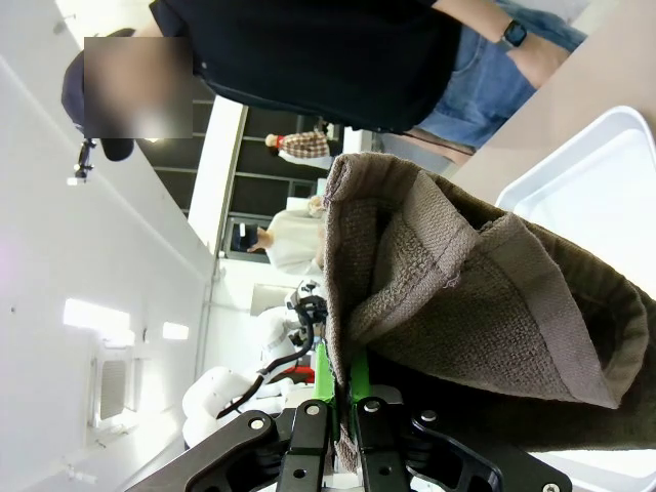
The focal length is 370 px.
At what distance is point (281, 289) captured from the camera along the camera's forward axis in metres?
5.62

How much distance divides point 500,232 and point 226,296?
5.69m

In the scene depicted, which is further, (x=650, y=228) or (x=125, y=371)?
(x=125, y=371)

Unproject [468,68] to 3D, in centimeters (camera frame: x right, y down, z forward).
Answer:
(24.9, -32.4, 57.5)

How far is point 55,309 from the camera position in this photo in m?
1.86

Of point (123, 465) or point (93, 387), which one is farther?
point (123, 465)

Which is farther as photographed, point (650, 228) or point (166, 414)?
point (166, 414)

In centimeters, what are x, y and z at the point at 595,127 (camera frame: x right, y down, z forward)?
(27.1, -12.6, 29.7)

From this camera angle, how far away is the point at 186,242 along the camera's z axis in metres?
4.32

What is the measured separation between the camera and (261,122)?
19.069ft

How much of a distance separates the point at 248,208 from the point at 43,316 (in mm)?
4125

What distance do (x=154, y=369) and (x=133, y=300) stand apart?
0.86 m

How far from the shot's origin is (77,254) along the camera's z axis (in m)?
2.11

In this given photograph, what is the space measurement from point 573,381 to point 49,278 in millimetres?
2437

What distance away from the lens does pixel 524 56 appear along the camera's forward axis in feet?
1.58

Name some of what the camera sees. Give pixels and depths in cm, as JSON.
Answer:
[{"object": "soft brown cloth", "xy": [461, 298], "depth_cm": 11.9}]

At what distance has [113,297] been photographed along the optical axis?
2.62 metres

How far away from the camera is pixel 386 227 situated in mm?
118
